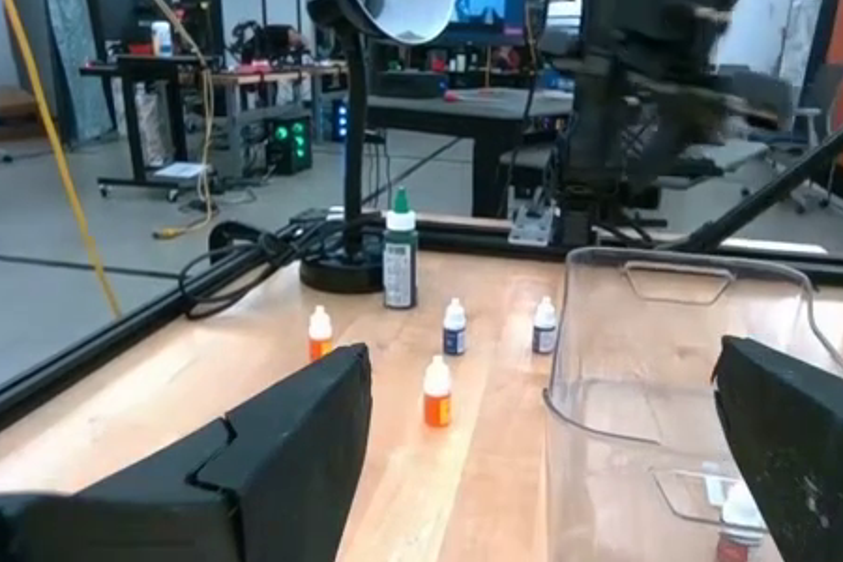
Q1. Do I correct left or right to get aligned with the tiny bottle @ <437, 381>?
A. left
B. right
A1. A

Q2. Ignoring left-right and up-down, how far ahead of the fingers along the gripper's pointing direction is the tiny bottle @ <437, 381>?
A. 27.8 centimetres
B. 9.7 centimetres
C. 16.4 centimetres
A2. A

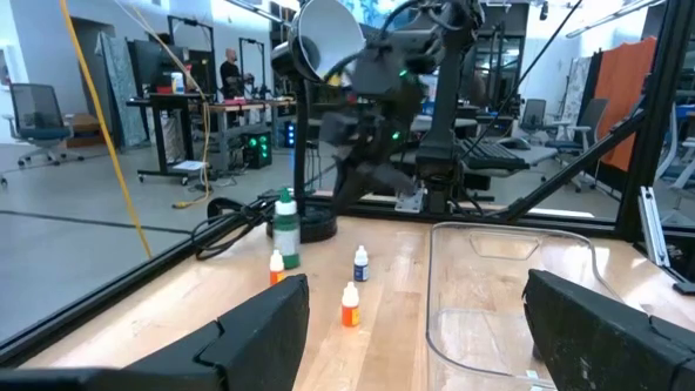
Q3. Do I correct left or right to get aligned with the tiny bottle @ <350, 298>?
A. right
B. left
A3. B

Q4. Ignoring left-right and up-down, how far ahead of the fingers along the gripper's pointing direction is the green-tipped bottle @ <285, 206>?
A. 39.7 centimetres
B. 18.9 centimetres
A4. A

